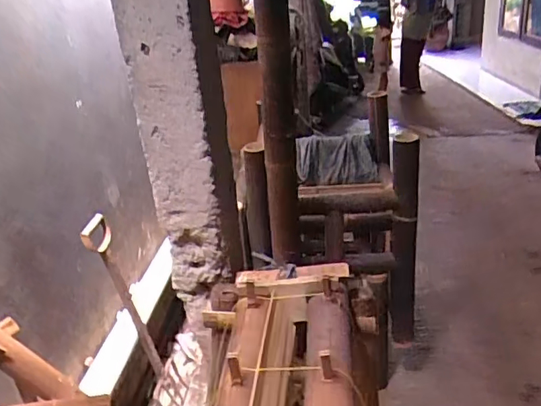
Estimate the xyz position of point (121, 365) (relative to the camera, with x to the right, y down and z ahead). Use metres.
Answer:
(-0.611, 0.668, 2.152)

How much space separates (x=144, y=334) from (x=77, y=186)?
0.650 metres

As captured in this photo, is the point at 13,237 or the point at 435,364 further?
the point at 435,364

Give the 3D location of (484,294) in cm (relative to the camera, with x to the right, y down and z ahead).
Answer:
(101.2, 43.3, 244.4)

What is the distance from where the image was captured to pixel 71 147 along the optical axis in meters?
1.674

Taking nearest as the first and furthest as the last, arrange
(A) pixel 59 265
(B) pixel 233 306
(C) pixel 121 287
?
(B) pixel 233 306 < (A) pixel 59 265 < (C) pixel 121 287

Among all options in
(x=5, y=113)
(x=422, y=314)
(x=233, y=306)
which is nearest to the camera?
(x=233, y=306)

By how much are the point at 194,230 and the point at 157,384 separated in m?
1.316

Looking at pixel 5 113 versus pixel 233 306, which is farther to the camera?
pixel 5 113

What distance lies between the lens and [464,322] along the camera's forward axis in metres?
2.224

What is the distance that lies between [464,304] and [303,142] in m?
1.049

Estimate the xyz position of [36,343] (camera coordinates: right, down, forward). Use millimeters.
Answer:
(-684, 410, 1539)

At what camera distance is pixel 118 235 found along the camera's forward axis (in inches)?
84.39

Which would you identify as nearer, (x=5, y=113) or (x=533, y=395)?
(x=5, y=113)

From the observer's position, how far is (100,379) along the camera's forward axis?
2131 mm

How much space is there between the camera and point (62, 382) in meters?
0.969

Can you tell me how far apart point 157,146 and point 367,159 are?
4.512 ft

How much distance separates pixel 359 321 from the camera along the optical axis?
1.001 meters

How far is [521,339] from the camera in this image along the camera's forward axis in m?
2.147

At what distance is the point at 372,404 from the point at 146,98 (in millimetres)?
1398

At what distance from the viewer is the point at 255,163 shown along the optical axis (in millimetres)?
1471

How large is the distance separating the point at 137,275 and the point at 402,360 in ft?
3.860

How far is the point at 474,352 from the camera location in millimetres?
2118
